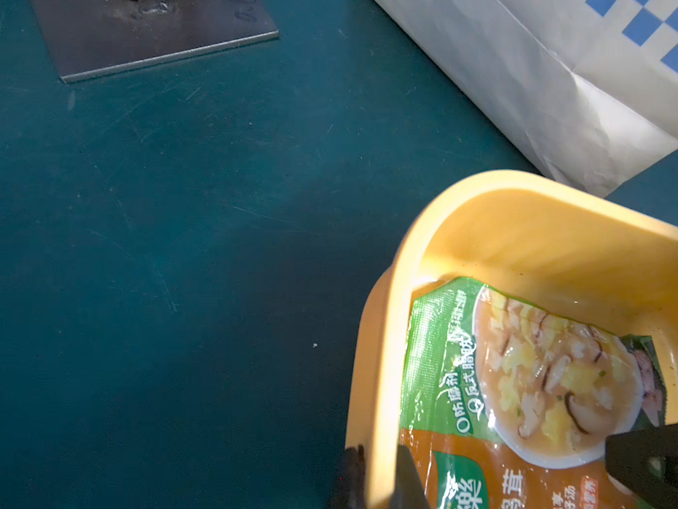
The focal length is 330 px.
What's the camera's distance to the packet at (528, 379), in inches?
5.2 inches
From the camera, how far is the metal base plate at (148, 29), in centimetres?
23.7 centimetres
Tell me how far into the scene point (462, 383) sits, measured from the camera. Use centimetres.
12.6 centimetres
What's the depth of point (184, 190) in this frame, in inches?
8.2 inches
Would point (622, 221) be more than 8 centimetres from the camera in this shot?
yes
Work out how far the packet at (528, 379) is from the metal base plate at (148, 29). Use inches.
11.7 inches
